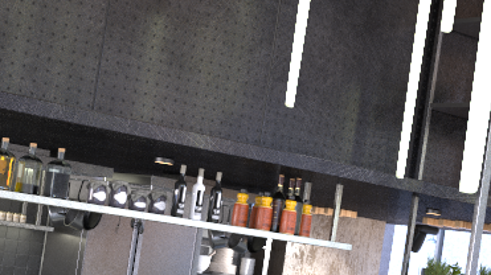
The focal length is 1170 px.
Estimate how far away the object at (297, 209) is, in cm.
742.2
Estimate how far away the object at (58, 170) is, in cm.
634.6
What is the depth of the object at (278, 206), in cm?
737.1
